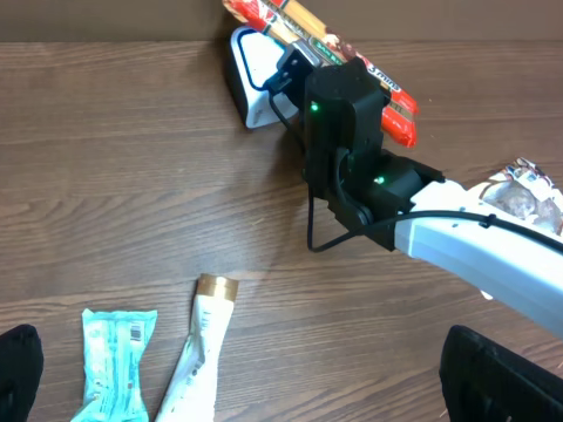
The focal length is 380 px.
**find the forward offset of the package located at (117, 332) from the fingertips along the gripper's pointing direction
In inches, please.**
10.3

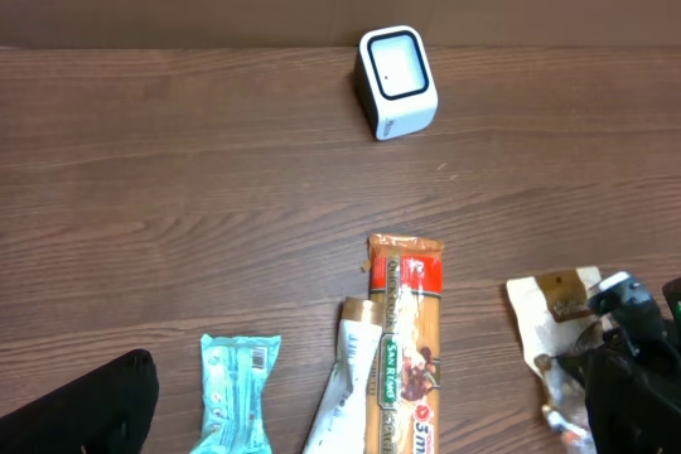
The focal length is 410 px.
**find the forward offset of the package located at (404, 256) from the fingertips along the gripper's pointing direction
In inches, please.**
14.4

